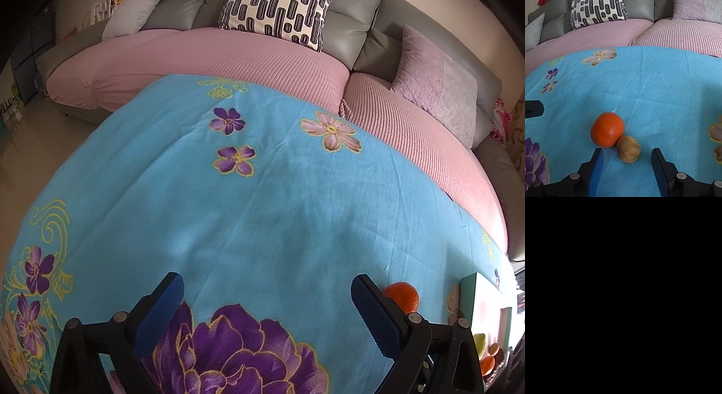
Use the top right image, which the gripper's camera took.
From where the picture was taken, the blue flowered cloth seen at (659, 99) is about 172 millimetres away.
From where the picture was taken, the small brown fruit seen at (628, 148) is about 118 millimetres away.
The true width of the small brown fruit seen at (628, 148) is 23 millimetres.
